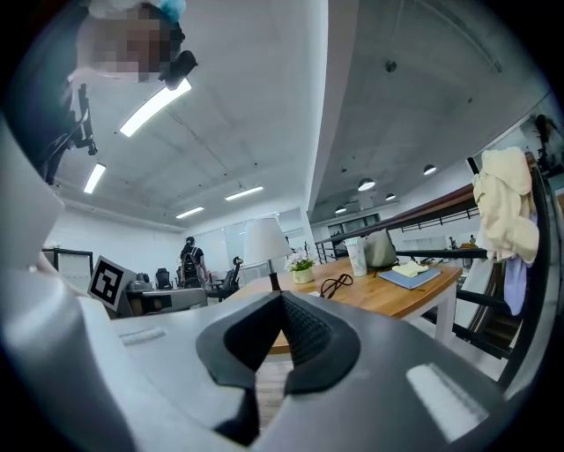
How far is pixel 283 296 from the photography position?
10.1 cm

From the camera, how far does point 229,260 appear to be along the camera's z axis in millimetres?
4444

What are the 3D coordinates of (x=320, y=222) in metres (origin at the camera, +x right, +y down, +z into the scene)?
(1.764, -0.100, 5.994)

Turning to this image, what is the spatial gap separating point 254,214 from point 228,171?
1.695 m

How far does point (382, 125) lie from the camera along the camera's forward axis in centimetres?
243.2

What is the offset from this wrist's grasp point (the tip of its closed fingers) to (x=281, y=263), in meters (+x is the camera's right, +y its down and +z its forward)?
(-0.011, 1.187, 4.081)

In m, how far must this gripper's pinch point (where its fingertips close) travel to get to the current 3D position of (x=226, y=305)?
0.043

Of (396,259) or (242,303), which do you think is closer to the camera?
(242,303)

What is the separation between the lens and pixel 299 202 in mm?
4653

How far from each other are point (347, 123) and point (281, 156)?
1.973 metres

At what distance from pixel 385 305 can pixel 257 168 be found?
429.8 cm

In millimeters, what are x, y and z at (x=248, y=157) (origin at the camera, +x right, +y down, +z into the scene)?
(-930, -1892, 3436)

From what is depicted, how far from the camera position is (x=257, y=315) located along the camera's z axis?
0.078 meters

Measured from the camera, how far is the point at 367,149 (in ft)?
11.011

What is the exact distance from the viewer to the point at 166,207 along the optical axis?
14.226 feet

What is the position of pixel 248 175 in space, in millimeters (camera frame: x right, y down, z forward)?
(-1125, -1646, 4165)

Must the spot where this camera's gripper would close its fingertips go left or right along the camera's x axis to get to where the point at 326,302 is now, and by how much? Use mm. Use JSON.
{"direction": "right", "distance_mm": 38}

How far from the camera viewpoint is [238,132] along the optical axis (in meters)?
2.589

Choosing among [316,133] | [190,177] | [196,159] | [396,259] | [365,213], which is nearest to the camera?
[396,259]

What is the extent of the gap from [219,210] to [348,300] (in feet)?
17.593

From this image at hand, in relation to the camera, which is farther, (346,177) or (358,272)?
(346,177)

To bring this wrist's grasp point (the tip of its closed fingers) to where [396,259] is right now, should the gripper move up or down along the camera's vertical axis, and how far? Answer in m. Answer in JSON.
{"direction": "down", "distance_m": 0.109}

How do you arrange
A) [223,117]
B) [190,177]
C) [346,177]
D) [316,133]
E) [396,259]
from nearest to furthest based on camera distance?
[396,259]
[316,133]
[223,117]
[190,177]
[346,177]

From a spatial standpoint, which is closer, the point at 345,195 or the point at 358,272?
the point at 358,272

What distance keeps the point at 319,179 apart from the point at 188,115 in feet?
9.590

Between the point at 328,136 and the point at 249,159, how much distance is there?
2.695 meters

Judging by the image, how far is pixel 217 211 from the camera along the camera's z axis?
16.264 feet
